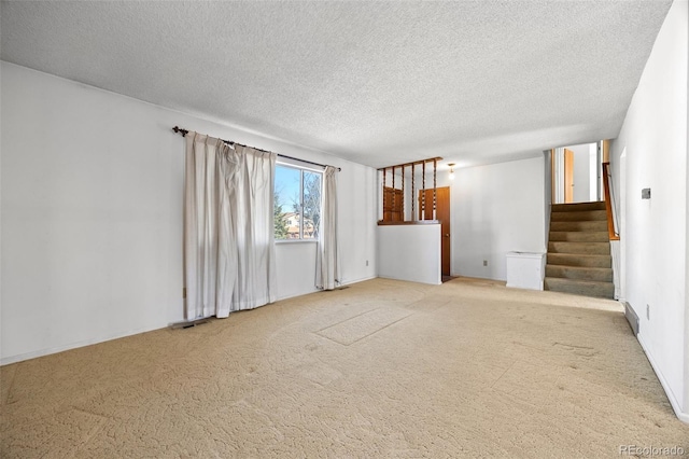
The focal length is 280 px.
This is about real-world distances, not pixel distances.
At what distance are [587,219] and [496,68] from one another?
4775 millimetres

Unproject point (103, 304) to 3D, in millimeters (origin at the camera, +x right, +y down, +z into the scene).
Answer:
(-2365, 735, 2723)

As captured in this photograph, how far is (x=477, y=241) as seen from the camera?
6410mm

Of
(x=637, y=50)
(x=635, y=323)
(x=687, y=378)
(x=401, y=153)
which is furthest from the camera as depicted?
(x=401, y=153)

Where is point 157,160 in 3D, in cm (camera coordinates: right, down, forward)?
(-208, -77, 309)

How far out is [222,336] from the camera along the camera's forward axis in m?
2.83

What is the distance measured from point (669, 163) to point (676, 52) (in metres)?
0.66

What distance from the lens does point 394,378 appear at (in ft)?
6.61

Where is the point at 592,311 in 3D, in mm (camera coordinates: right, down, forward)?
(3170, 1052, 3539)

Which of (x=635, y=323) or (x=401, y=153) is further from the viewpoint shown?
(x=401, y=153)

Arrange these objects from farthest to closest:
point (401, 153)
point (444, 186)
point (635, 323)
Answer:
point (444, 186) > point (401, 153) > point (635, 323)

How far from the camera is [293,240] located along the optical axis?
4527 millimetres

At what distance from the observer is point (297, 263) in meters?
4.61

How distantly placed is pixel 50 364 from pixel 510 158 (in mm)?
7221

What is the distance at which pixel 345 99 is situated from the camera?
296cm

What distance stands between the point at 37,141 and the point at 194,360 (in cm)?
234

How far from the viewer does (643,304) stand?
2.55 m

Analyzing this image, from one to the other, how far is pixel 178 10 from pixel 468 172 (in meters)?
6.24

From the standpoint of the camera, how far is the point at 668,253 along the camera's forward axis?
182 cm

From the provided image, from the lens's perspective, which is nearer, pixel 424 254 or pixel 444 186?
pixel 424 254

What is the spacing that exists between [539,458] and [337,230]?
4.13m

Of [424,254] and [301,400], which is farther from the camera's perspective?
[424,254]

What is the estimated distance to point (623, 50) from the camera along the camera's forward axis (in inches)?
85.0
